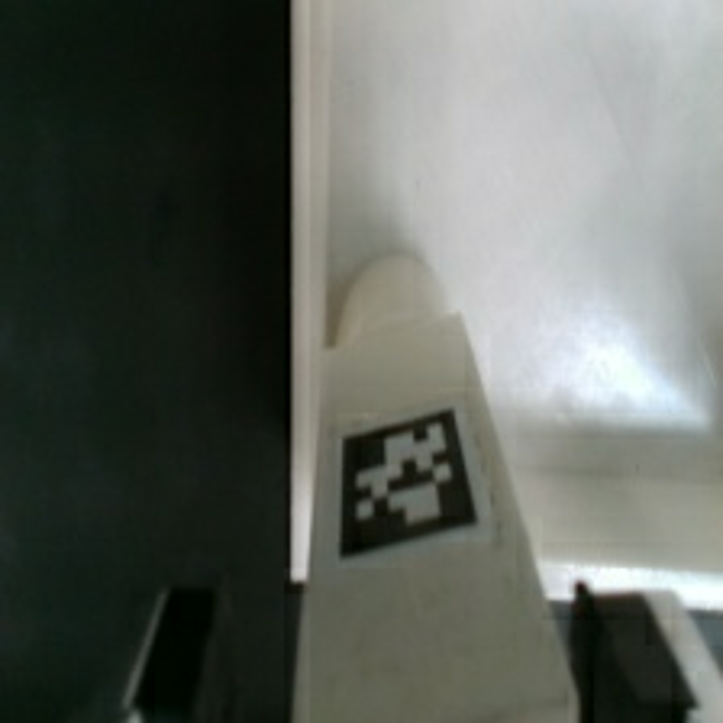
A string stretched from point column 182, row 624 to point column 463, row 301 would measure ninety-one millimetres.
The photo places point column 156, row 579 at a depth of one hundred sixty-four millimetres.
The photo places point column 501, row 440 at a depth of one hundred fifty-four millimetres.
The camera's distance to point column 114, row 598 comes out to one hundred sixty-six millimetres.
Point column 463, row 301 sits one hundred forty-three millimetres from the camera.
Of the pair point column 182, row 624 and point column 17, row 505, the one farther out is point column 17, row 505.
